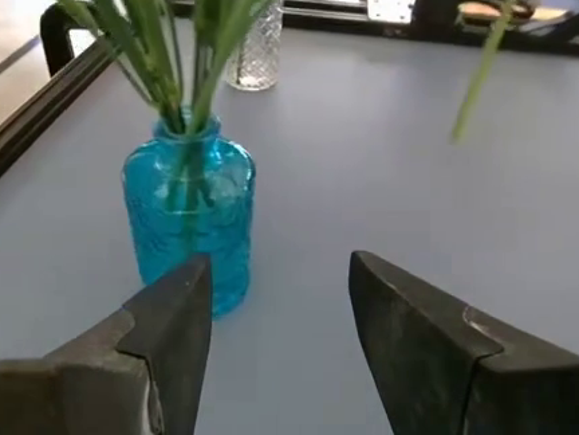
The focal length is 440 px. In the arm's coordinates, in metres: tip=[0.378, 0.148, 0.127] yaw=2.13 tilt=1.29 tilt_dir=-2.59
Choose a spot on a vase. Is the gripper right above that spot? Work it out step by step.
Vase: at (186, 220)
Where the gripper would land: below the image
Offset right in the image ≈ -0.033 m
Offset up in the image ≈ 0.068 m
Image right, in the arm's axes = (cos(yaw), sin(yaw)) = (cos(2.13), sin(2.13)) = (-0.531, 0.848)
Image up, in the arm's axes = (-sin(yaw), cos(yaw)) = (-0.848, -0.531)
Move = offset right × image right + offset up × image up = -0.033 × (-0.531, 0.848) + 0.068 × (-0.848, -0.531) = (-0.040, -0.064) m
New position = tip + move = (0.378, 0.148) + (-0.040, -0.064) = (0.338, 0.084) m
Distance to move = √((-0.040)² + (-0.064)²) = 0.075 m
Lined up (within 0.02 m)? 0.075 ≥ 0.02, so no
